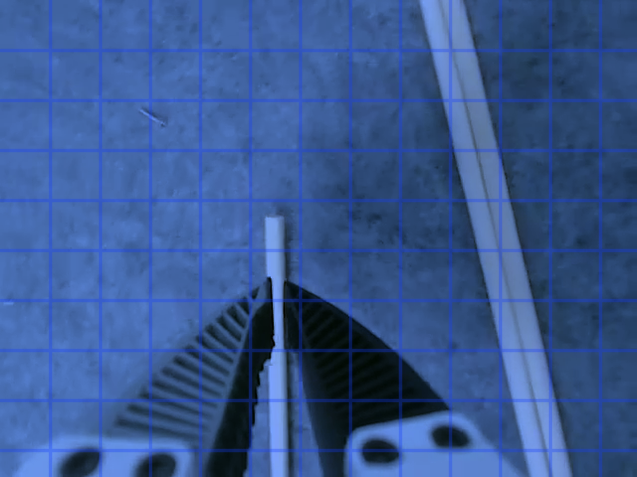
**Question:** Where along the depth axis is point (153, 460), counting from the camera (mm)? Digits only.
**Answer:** 74

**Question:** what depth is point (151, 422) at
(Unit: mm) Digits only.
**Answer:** 82

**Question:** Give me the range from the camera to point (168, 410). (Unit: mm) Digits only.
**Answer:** 85

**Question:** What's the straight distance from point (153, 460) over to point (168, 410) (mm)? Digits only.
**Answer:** 11

